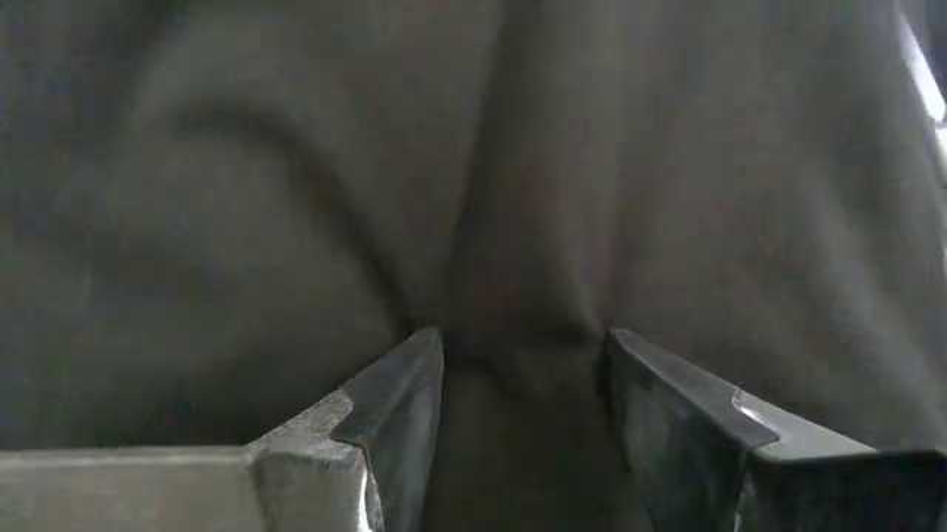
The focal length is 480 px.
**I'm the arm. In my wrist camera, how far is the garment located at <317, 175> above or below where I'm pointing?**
up 1.4 inches

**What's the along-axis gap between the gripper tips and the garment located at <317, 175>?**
1.1 inches

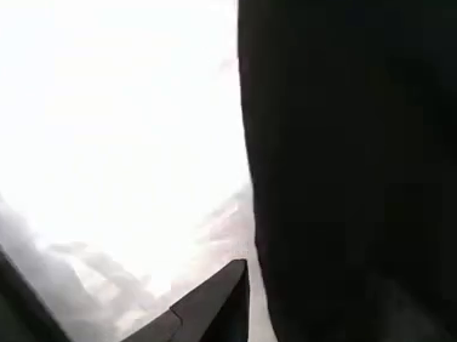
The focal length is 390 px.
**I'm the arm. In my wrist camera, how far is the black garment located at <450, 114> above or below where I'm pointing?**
up 1.7 inches

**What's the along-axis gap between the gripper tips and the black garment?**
0.8 inches

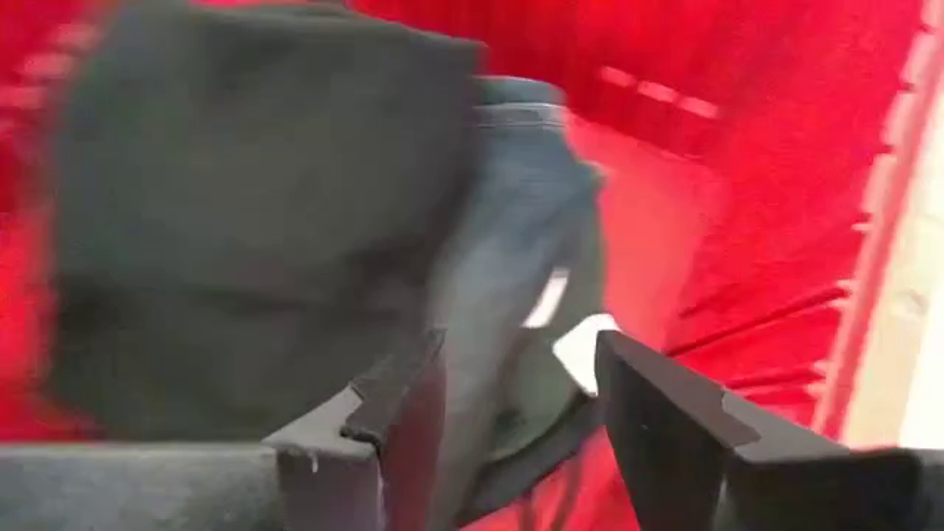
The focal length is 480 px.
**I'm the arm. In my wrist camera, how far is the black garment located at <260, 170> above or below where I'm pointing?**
up 0.8 inches

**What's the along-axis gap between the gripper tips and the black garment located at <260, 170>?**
4.8 inches

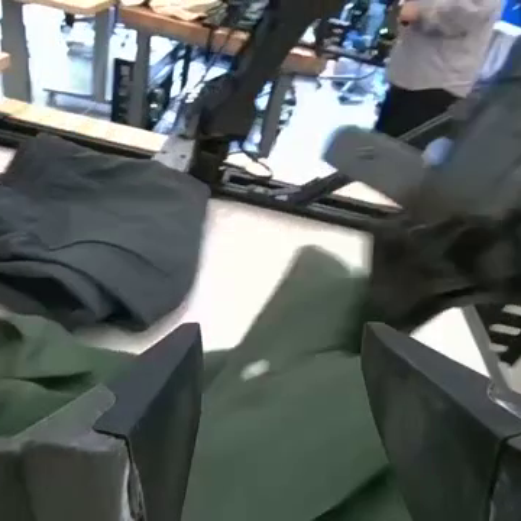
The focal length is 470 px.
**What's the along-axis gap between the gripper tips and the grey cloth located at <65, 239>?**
14.2 inches

